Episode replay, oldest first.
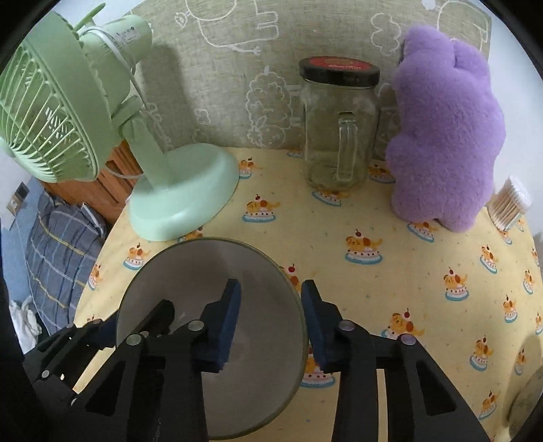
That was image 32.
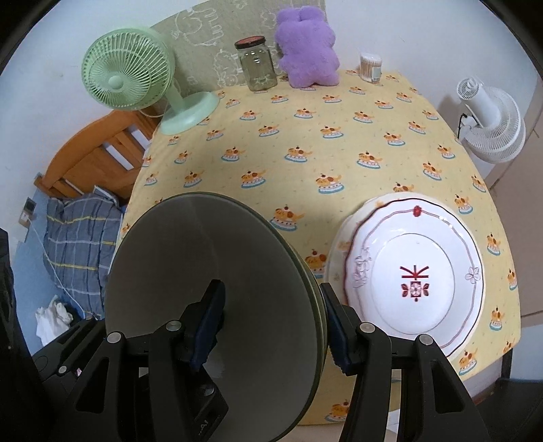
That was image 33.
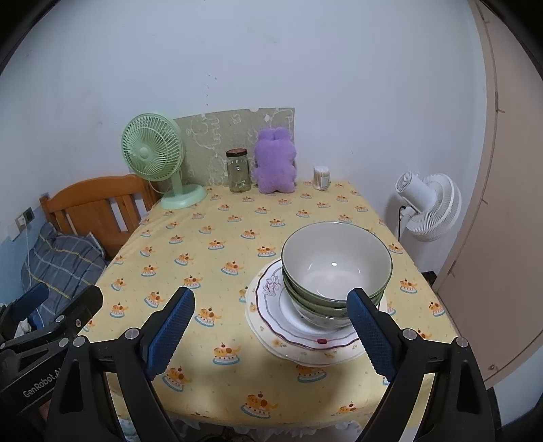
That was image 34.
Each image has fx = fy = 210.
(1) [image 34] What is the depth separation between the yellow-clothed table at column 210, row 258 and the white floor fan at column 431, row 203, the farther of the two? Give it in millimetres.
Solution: 177
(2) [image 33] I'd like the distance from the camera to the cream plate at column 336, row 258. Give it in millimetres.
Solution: 200
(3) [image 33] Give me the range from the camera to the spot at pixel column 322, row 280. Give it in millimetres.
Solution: 233
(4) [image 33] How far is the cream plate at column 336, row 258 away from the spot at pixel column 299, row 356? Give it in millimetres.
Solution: 141
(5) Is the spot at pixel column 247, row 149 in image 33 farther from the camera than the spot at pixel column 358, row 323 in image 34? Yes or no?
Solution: yes
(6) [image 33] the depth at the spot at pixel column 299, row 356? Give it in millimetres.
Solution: 72
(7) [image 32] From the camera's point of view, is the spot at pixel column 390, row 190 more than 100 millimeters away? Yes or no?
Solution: yes
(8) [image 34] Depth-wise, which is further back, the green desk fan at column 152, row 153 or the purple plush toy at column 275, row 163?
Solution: purple plush toy
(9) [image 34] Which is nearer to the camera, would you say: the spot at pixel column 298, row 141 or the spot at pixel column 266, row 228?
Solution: spot at pixel column 266, row 228
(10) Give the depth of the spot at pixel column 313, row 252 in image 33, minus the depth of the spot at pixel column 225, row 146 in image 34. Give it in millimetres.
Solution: -447
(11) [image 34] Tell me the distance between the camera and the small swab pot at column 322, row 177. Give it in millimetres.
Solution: 670
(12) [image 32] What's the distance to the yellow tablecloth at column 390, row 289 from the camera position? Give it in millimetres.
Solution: 161
